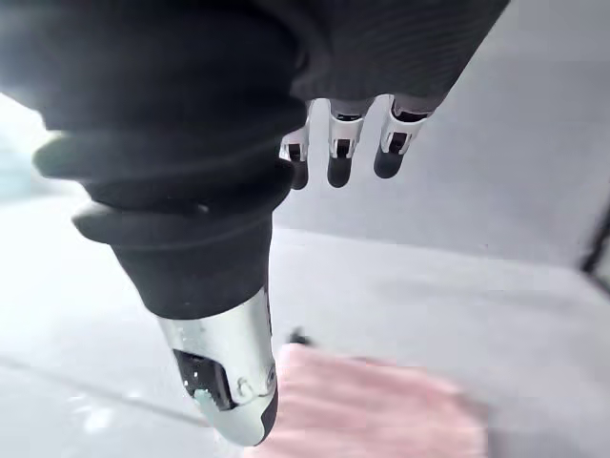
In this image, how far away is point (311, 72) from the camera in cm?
5.2

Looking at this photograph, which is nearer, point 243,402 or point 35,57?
point 35,57

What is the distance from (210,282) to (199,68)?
0.107 ft

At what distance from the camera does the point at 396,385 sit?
2.131ft

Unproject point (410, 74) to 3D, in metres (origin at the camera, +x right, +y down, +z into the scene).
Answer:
(0.022, -0.033, 0.057)

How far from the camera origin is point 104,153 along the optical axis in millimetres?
41

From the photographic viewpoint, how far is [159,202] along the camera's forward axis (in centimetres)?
4.6

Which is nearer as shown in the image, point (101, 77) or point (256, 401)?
point (101, 77)

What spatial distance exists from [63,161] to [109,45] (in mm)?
18

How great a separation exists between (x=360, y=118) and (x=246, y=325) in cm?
10.4

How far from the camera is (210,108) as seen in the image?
0.138 ft

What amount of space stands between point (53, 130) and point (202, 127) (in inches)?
0.83

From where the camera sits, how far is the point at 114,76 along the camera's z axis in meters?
0.037

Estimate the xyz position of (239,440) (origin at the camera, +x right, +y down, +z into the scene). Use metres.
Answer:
(-0.014, 0.046, 0.067)

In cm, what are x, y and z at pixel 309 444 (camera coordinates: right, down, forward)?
(1.9, 35.3, 49.9)

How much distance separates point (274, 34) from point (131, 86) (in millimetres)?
22

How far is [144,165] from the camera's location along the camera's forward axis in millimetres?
42

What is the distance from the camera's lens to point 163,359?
2.276 ft

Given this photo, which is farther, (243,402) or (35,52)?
(243,402)

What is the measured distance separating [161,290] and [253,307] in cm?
1.7

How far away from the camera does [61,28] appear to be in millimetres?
34
